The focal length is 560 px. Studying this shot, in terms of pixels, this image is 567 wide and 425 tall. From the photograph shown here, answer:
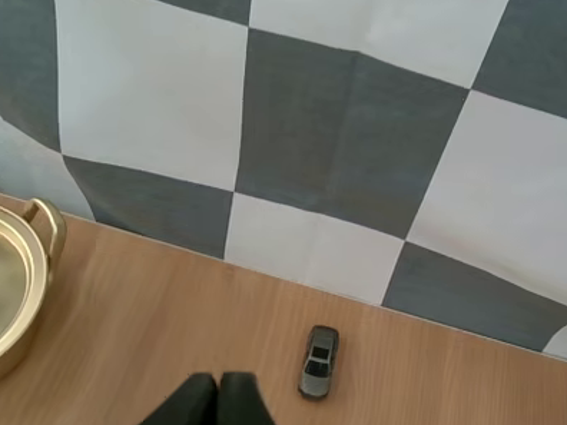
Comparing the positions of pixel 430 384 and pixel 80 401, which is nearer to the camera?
pixel 80 401

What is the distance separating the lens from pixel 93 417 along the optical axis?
0.435m

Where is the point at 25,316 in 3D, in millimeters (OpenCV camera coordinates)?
(-193, 78, 408)

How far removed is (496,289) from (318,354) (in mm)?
162

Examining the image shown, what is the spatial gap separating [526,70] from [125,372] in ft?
1.235

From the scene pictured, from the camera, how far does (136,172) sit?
1.646 feet

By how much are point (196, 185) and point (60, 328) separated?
6.79 inches

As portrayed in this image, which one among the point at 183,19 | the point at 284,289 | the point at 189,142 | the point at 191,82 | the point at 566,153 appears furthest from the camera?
the point at 284,289

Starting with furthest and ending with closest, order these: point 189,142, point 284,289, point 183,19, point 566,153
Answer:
point 284,289 > point 189,142 > point 183,19 > point 566,153

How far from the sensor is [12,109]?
49.7 cm

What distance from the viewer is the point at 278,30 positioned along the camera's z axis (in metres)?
0.381

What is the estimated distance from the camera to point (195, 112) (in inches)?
17.70

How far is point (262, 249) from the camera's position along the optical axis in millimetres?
521

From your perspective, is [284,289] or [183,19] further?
[284,289]

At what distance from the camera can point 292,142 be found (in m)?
0.443

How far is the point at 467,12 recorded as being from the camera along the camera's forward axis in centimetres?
33.3

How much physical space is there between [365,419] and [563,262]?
7.96 inches

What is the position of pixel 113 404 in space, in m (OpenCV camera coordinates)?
(-0.138, 0.156, 0.442)

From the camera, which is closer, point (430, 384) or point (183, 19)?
point (183, 19)

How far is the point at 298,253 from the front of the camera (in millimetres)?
516

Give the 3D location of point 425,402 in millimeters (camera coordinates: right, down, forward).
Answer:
(123, 165, 469)

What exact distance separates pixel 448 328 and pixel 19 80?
440mm

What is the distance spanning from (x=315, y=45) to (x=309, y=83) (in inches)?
1.18
